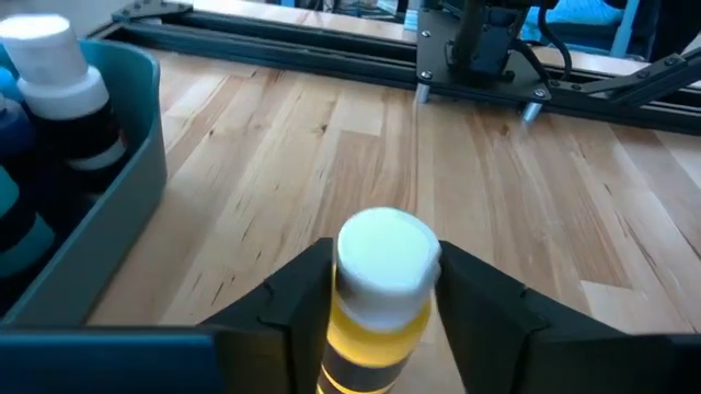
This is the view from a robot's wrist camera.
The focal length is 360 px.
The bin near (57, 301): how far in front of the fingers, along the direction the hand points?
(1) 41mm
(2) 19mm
(2)
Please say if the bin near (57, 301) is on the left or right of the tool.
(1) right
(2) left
(2)
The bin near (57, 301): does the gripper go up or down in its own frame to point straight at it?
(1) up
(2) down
(2)
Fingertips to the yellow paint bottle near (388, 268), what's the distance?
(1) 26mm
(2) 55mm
(1)
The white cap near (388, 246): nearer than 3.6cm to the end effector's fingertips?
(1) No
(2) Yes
(2)
